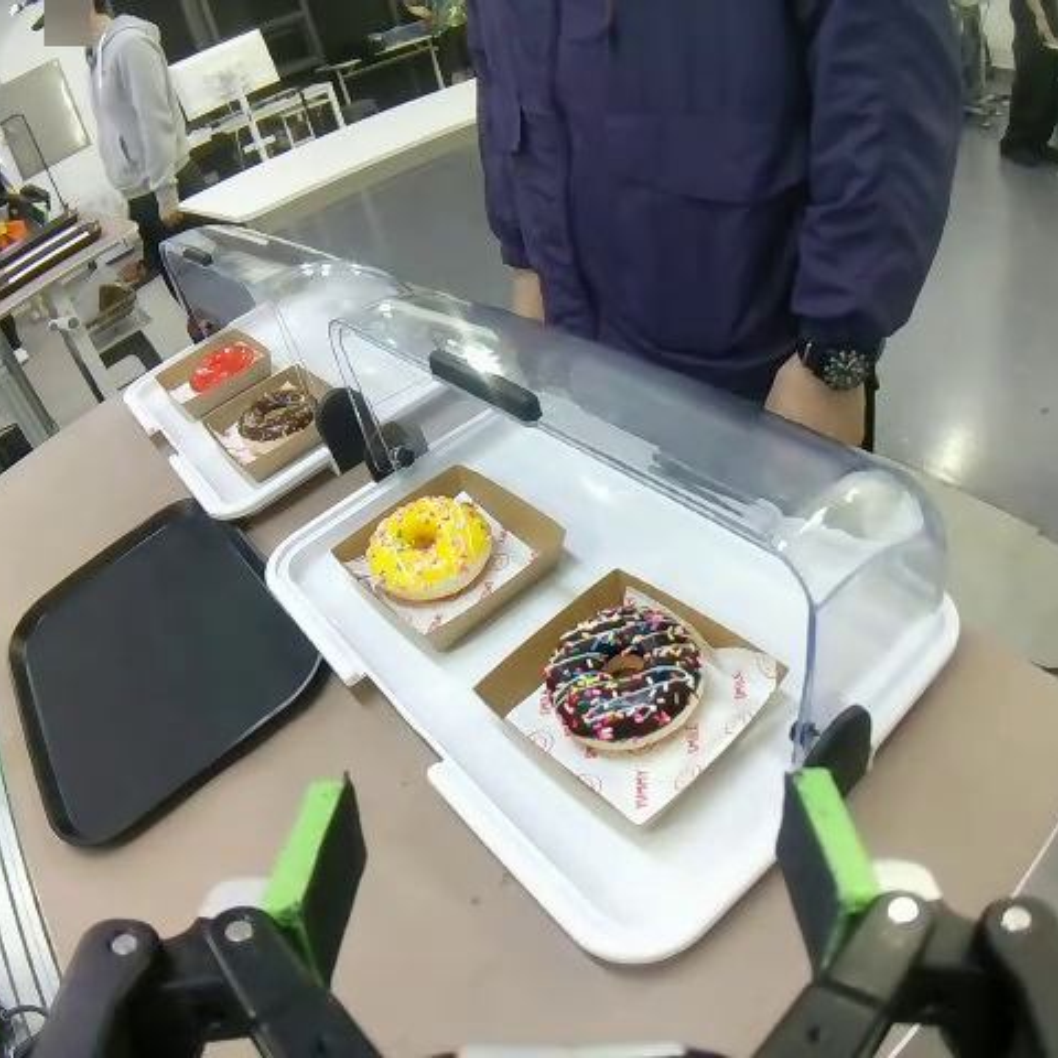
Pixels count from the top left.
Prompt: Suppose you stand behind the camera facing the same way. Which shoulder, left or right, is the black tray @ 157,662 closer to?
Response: left

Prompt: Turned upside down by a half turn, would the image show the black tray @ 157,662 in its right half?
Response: yes

